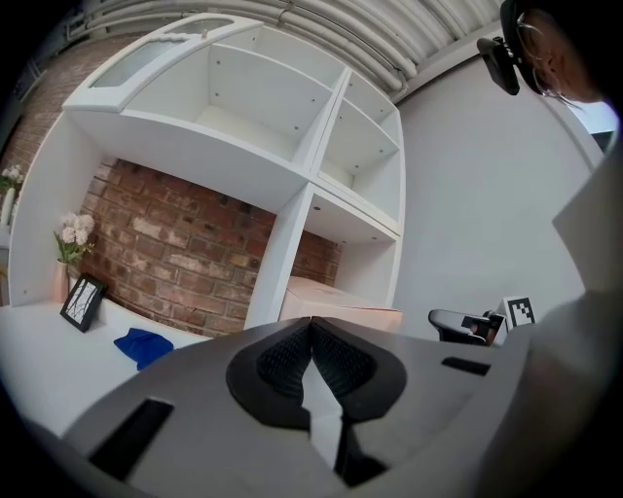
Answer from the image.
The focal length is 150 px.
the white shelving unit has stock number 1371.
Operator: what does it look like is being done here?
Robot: someone seems to be using a gripper to hold a thin white item near a desk with shelves.
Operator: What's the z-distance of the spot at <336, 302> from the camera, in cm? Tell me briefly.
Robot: About 21.2 cm.
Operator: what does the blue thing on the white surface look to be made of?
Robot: some kind of soft fabric
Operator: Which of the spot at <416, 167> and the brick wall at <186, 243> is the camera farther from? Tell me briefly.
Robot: The spot at <416, 167> is deeper.
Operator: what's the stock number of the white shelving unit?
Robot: the white shelving unit's stock number is 1371.
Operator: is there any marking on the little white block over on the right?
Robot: yes, it has a black and white square pattern like a printed code marker.
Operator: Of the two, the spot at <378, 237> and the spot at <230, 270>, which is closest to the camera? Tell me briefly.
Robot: Looks like the spot at <378, 237>.
